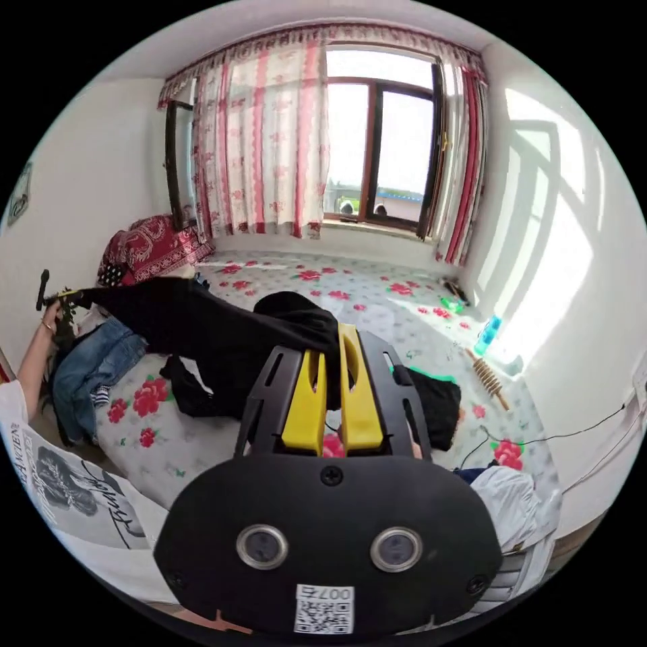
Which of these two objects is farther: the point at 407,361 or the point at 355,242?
the point at 355,242

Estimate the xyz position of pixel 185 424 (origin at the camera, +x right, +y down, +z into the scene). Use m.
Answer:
(-0.495, 0.326, 0.515)

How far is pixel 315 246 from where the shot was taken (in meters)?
1.721

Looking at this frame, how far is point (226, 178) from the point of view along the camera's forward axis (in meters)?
1.330

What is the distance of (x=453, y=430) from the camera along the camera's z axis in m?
0.475

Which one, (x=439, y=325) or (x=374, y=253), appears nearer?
(x=439, y=325)

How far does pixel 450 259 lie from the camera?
1.405 m

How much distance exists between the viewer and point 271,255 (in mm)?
1806

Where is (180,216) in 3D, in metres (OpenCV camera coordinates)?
(-1.427, -1.145, 1.337)

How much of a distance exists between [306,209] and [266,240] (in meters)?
0.528

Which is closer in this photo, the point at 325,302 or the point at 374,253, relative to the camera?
the point at 325,302

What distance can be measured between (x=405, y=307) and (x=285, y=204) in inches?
52.84

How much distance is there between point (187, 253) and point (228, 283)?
33.73 inches

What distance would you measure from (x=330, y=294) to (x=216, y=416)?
1.001 meters

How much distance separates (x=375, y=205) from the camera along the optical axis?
5.195 ft

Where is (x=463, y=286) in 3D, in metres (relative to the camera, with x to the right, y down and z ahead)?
(1.269, -0.427, 1.452)

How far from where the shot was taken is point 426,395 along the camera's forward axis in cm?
57.8

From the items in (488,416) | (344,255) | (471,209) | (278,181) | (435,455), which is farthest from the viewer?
(344,255)

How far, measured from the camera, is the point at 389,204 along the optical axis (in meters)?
1.557

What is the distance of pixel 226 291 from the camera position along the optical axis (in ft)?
4.115

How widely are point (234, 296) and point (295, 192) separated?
3.435ft

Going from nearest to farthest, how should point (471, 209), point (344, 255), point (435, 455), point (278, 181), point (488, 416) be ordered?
point (435, 455), point (488, 416), point (471, 209), point (278, 181), point (344, 255)

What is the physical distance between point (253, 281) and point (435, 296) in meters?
1.463
